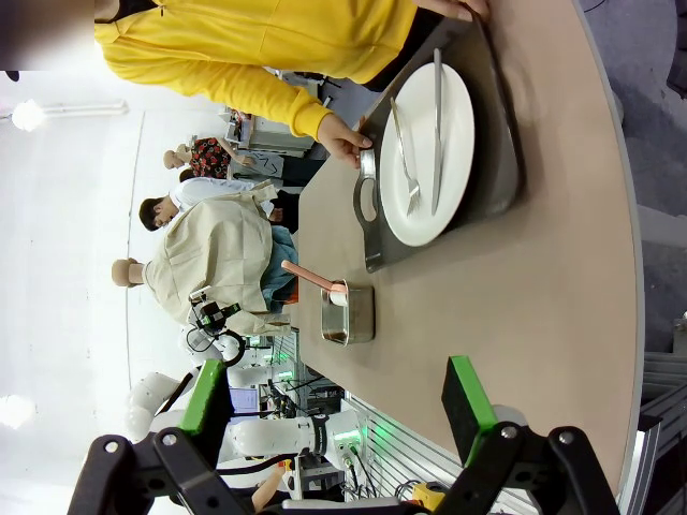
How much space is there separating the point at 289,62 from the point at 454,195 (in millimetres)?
499

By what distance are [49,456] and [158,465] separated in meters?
5.049

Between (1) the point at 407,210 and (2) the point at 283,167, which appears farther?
(2) the point at 283,167

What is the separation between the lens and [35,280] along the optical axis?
3281mm

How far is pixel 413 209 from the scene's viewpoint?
0.556 m

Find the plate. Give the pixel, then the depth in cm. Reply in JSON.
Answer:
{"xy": [429, 138], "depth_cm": 51.4}

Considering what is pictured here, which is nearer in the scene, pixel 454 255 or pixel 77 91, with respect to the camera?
pixel 454 255

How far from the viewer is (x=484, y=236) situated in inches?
16.81

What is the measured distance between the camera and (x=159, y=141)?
3.816m

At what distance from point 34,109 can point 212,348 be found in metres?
4.064

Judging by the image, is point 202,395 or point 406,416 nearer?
point 202,395

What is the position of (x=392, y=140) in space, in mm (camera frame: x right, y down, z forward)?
(78, -201, 606)

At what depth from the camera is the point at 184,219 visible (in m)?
1.900

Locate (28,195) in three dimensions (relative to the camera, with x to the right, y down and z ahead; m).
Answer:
(-3.505, -0.760, 3.255)

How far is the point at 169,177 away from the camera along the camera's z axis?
12.618 ft

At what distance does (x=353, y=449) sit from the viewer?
1092mm

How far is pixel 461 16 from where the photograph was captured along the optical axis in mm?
424

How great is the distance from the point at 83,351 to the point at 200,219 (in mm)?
2842
